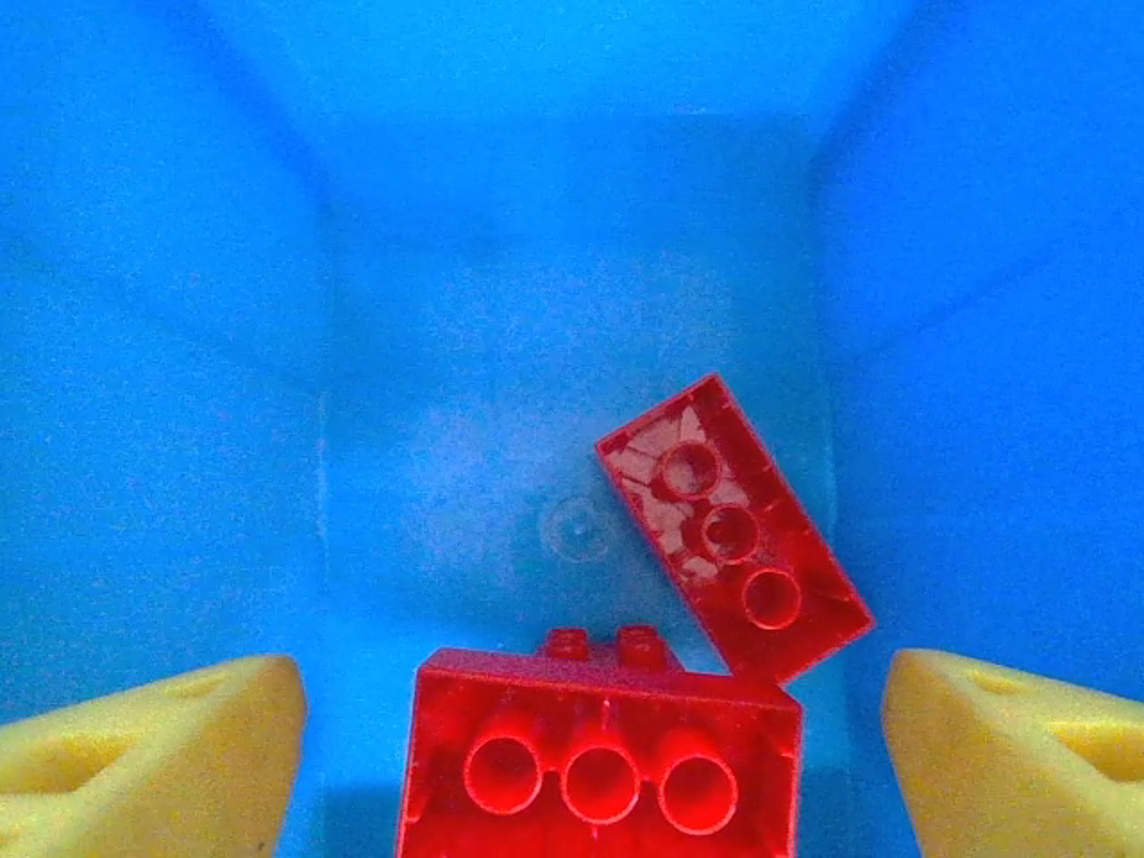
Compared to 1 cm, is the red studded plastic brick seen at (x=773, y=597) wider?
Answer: yes
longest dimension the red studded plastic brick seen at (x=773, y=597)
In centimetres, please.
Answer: around 6.3 cm
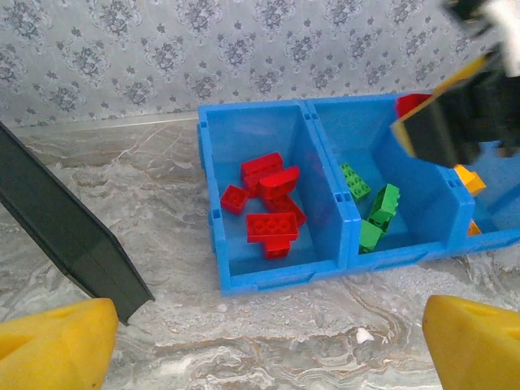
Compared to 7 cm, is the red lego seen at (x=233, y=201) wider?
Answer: no
